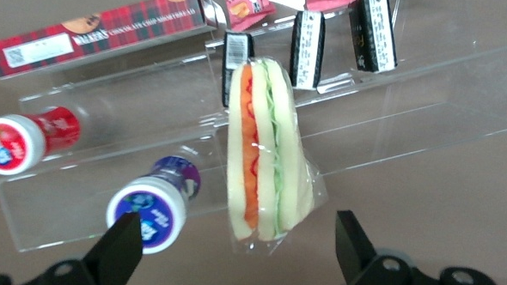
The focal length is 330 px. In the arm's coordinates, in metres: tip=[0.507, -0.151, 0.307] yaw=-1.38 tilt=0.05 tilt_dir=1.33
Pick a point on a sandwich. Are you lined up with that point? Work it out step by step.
Sandwich: at (269, 179)
Where the gripper would land: (255, 160)
Error right in the image ≈ 0.010 m
Error up in the image ≈ -0.011 m
Image right, in the arm's axes = (cos(yaw), sin(yaw)) = (cos(-1.38), sin(-1.38)) = (0.190, -0.982)
Image up, in the arm's axes = (-sin(yaw), cos(yaw)) = (0.982, 0.190)
Move = error right × image right + error up × image up = 0.010 × (0.190, -0.982) + (-0.011) × (0.982, 0.190) = (-0.009, -0.012) m
Goal = tip + move = (0.507, -0.151) + (-0.009, -0.012) = (0.498, -0.163) m
Distance to move = √((-0.009)² + (-0.012)²) = 0.015 m
Lined up (within 0.02 m)? 0.015 < 0.02, so yes
